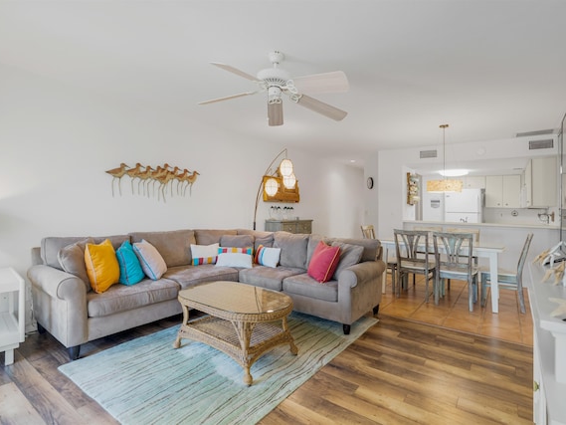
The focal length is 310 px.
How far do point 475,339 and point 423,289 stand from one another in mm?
1743

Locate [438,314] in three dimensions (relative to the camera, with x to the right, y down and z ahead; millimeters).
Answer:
(1796, 1172, 3480)

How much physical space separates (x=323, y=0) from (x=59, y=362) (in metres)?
3.28

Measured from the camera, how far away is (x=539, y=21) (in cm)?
199

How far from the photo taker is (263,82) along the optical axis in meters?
2.49

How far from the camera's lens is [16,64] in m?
2.97

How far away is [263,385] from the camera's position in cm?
215

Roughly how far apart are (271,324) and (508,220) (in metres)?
6.88

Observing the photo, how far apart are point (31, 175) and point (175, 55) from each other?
1928mm

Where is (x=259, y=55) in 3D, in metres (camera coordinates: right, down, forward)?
(-0.19, -1.30, 2.56)

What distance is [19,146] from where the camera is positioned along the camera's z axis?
309 cm

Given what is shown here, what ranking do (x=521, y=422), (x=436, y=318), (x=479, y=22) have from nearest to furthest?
1. (x=521, y=422)
2. (x=479, y=22)
3. (x=436, y=318)

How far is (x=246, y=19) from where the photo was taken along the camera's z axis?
2.09 m

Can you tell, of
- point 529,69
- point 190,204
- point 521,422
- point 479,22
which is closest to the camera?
point 521,422

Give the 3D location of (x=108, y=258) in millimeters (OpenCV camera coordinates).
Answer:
(-1645, 435, 2992)

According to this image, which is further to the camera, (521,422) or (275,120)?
(275,120)

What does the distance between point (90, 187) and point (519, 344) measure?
15.2 ft

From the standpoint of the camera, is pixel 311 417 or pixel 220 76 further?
pixel 220 76

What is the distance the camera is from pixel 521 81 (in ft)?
9.49

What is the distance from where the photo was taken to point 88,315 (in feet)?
8.56

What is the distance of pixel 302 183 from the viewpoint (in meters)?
6.82

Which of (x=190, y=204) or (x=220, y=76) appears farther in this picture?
(x=190, y=204)

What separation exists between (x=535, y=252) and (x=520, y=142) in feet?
5.94
